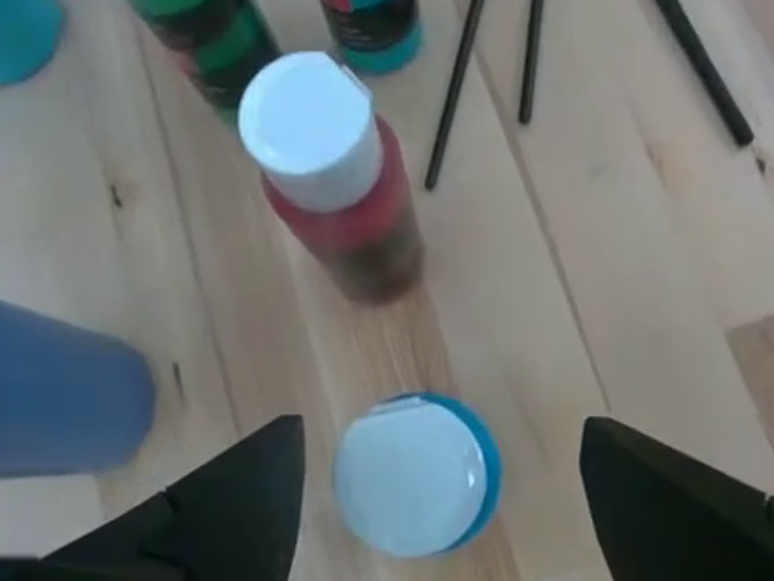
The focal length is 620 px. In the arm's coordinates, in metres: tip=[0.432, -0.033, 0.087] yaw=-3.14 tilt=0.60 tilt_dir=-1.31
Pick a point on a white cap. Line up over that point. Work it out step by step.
White cap: at (415, 472)
Where the gripper would land: (460, 444)
Gap right in the picture ≈ -0.008 m
Gap up in the picture ≈ -0.005 m
Picture right, in the arm's axes = (cos(yaw), sin(yaw)) = (cos(-3.14), sin(-3.14)) = (-1.000, -0.002)
Picture up, in the arm's axes = (-sin(yaw), cos(yaw)) = (0.002, -1.000)
Move = gap right * picture right + gap up * picture up = -0.008 * (-1.000, -0.002) + (-0.005) * (0.002, -1.000) = (0.008, 0.005) m
New position = tip + move = (0.432, -0.033) + (0.008, 0.005) = (0.440, -0.028) m
Length of the move = sqrt(0.008^2 + 0.005^2) = 0.009 m
Lined up before moving (within 0.02 m)? 0.009 < 0.02, so yes
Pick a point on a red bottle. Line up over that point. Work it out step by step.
Red bottle: at (334, 171)
Where the gripper would land: (460, 444)
Gap right in the picture ≈ -0.024 m
Gap up in the picture ≈ 0.053 m
Picture right, in the arm's axes = (cos(yaw), sin(yaw)) = (cos(-3.14), sin(-3.14)) = (-1.000, -0.002)
Picture up, in the arm's axes = (-sin(yaw), cos(yaw)) = (0.002, -1.000)
Move = gap right * picture right + gap up * picture up = -0.024 * (-1.000, -0.002) + 0.053 * (0.002, -1.000) = (0.024, -0.053) m
New position = tip + move = (0.432, -0.033) + (0.024, -0.053) = (0.456, -0.086) m
Length of the move = sqrt(0.024^2 + (-0.053)^2) = 0.058 m
Lined up before moving (within 0.02 m)? 0.058 >= 0.02, so no
